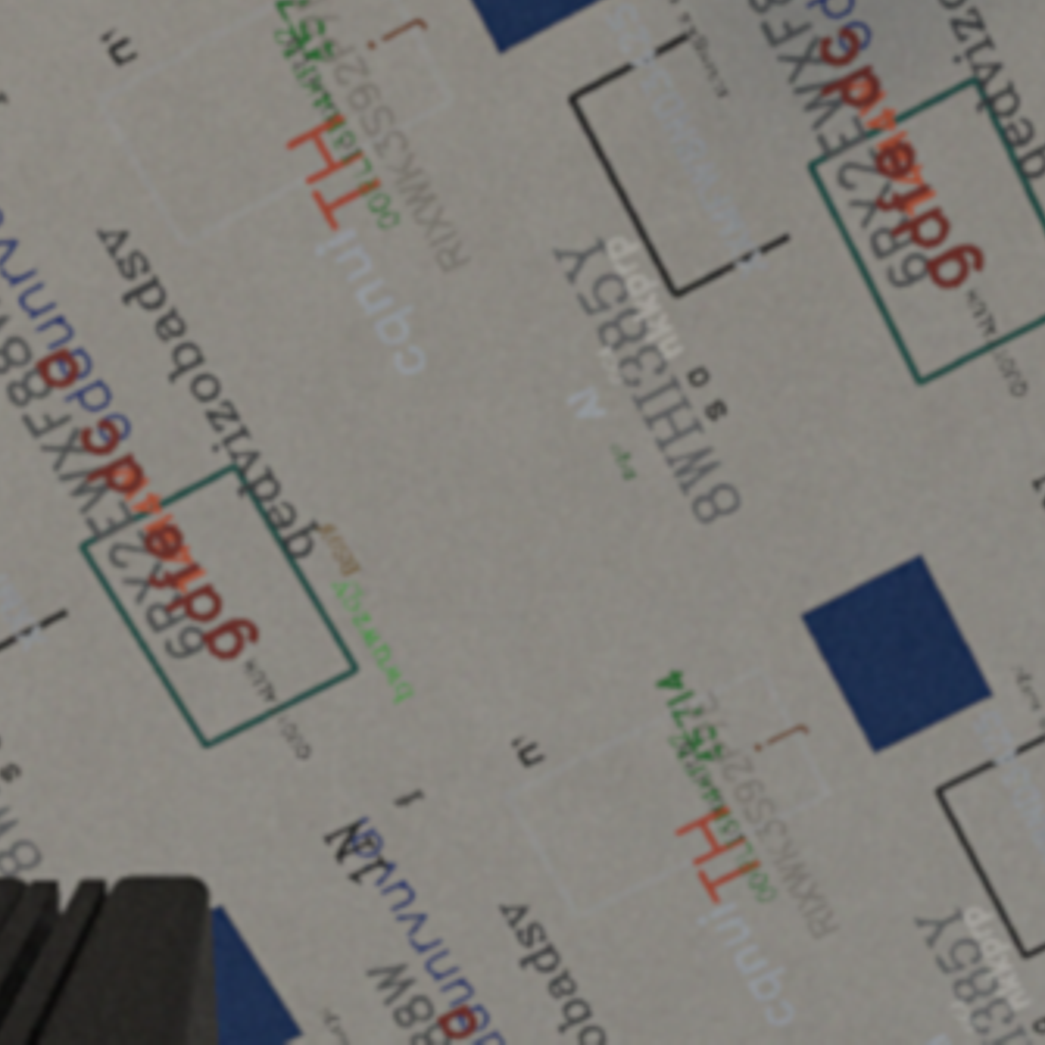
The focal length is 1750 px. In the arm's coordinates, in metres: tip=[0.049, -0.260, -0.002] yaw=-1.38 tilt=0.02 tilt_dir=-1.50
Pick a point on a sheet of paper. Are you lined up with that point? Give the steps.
Sheet of paper: pixel (584, 282)
Spot straight below the gripper: (246, 635)
Error right in the image: about 0.025 m
Error up in the image: about 0.026 m
Image right, in the arm's axes = (cos(yaw), sin(yaw)) = (cos(-1.38), sin(-1.38)) = (0.190, -0.982)
Image up, in the arm's axes = (-sin(yaw), cos(yaw)) = (0.982, 0.190)
Move = error right * image right + error up * image up = 0.025 * (0.190, -0.982) + 0.026 * (0.982, 0.190) = (0.030, -0.020) m
Goal = tip + move = (0.049, -0.260) + (0.030, -0.020) = (0.079, -0.280) m
Length of the move = sqrt(0.030^2 + (-0.020)^2) = 0.036 m
Lined up (within 0.02 m)? 0.036 >= 0.02, so no
